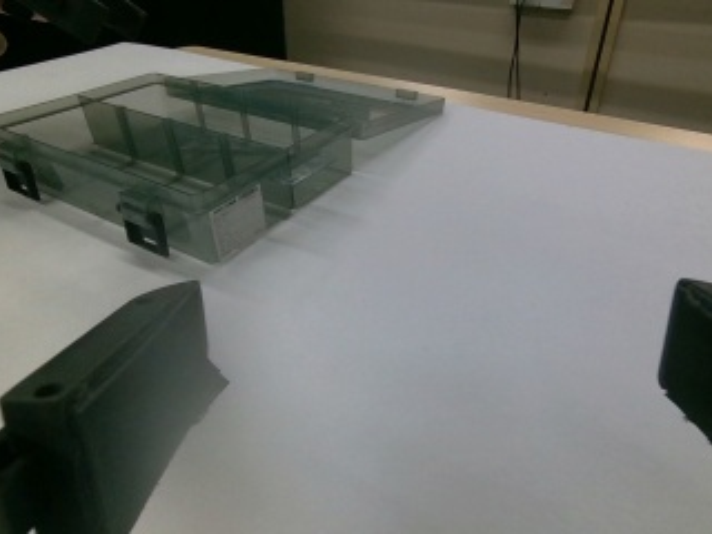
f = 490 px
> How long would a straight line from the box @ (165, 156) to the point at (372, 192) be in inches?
About 5.6in
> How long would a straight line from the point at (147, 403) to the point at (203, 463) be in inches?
About 4.1in
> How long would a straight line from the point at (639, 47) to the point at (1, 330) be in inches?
About 60.0in
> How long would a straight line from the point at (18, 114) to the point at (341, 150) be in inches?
About 8.4in
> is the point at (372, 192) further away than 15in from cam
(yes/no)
No
